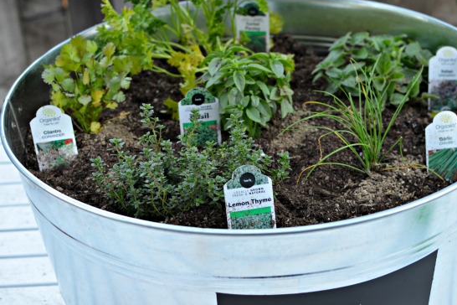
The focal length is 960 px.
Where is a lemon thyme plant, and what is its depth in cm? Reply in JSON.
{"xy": [177, 169], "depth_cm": 106.7}
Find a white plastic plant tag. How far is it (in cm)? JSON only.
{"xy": [446, 146], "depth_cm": 112.4}
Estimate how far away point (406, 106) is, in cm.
130.3
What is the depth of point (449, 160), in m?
1.131
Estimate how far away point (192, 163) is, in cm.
103.9
